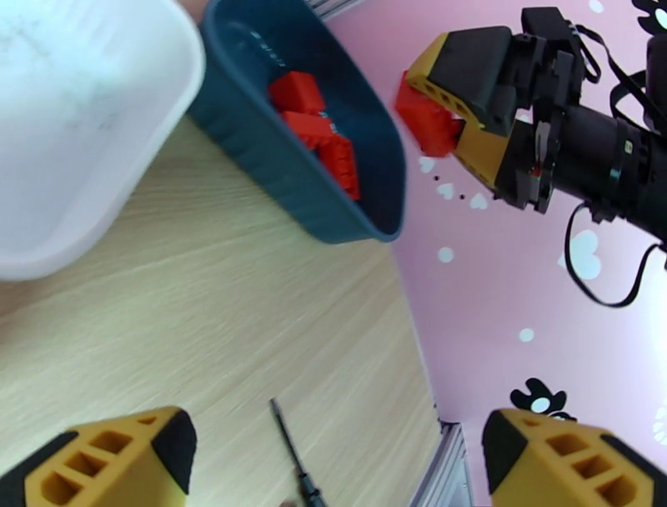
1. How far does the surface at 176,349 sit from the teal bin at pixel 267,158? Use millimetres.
134mm
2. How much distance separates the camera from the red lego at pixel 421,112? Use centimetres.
19.9cm
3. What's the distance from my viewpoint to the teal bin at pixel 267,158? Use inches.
8.8in
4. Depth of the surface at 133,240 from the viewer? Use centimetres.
17.0cm
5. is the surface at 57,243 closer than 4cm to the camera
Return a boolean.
False
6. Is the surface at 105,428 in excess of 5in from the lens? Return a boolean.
False
